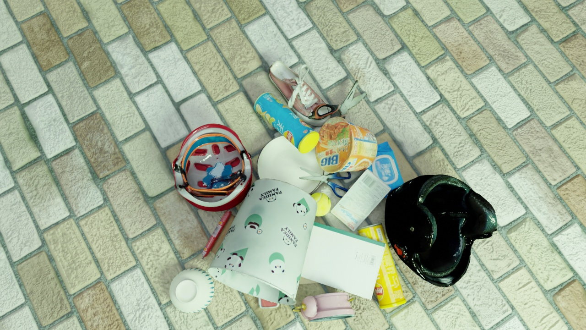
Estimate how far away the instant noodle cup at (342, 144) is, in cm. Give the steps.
Opposite edges: (315, 146), (377, 146)
True span: about 16.9 cm
Apparent span = 377 - 315 = 62 px
Focal length: about 420 px
Depth = focal length * true span / apparent span = 420 * 16.9 / 62 = 114.5 cm
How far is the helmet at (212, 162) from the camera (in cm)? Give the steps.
Opposite edges: (212, 123), (212, 211)
True span: about 23.9 cm
Apparent span = 211 - 123 = 88 px
Depth = focal length * true span / apparent span = 420 * 23.9 / 88 = 114.1 cm
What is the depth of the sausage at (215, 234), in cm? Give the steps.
Opposite edges: (230, 209), (202, 258)
True span: about 15.2 cm
Apparent span = sqrt((230 - 202)^2 + (258 - 209)^2) = 56 px
Depth = focal length * true span / apparent span = 420 * 15.2 / 56 = 114.0 cm
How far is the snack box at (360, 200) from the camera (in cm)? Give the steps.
Opposite edges: (379, 178), (342, 222)
True span: about 15.7 cm
Apparent span = sqrt((379 - 342)^2 + (222 - 178)^2) = 57 px
Depth = focal length * true span / apparent span = 420 * 15.7 / 57 = 115.7 cm
